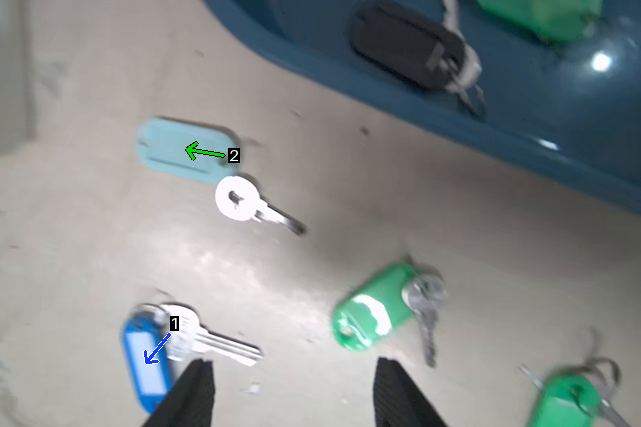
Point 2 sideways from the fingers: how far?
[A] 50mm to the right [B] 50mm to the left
[B] 50mm to the left
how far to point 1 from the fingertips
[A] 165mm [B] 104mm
[B] 104mm
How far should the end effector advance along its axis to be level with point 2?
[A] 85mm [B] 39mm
[A] 85mm
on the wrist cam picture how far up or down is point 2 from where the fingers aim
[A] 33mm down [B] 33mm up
[B] 33mm up
